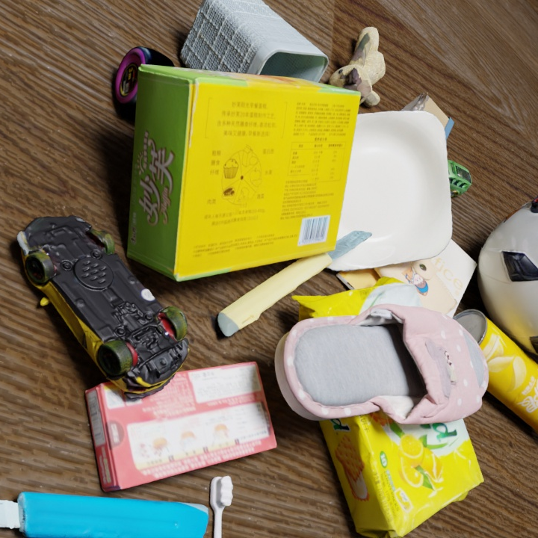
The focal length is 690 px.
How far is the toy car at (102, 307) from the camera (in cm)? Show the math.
Edges: (29, 223), (172, 376)
Actual span ~ 15.5 cm
Span in the image = sqrt((172 - 29)**2 + (376 - 223)**2) = 209 px
Depth = focal length * actual span / span in the image = 690 * 15.5 / 209 = 51.2 cm
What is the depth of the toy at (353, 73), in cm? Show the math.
Edges: (376, 28), (339, 87)
Actual span ~ 9.0 cm
Span in the image = sqrt((376 - 339)**2 + (87 - 28)**2) = 70 px
Depth = focal length * actual span / span in the image = 690 * 9.0 / 70 = 88.7 cm
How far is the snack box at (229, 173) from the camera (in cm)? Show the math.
Edges: (131, 172), (348, 172)
Actual span ~ 18.8 cm
Span in the image = 348 - 131 = 217 px
Depth = focal length * actual span / span in the image = 690 * 18.8 / 217 = 59.8 cm
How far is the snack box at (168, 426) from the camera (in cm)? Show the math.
Edges: (92, 440), (267, 407)
Actual span ~ 13.9 cm
Span in the image = sqrt((267 - 92)**2 + (440 - 407)**2) = 178 px
Depth = focal length * actual span / span in the image = 690 * 13.9 / 178 = 53.9 cm
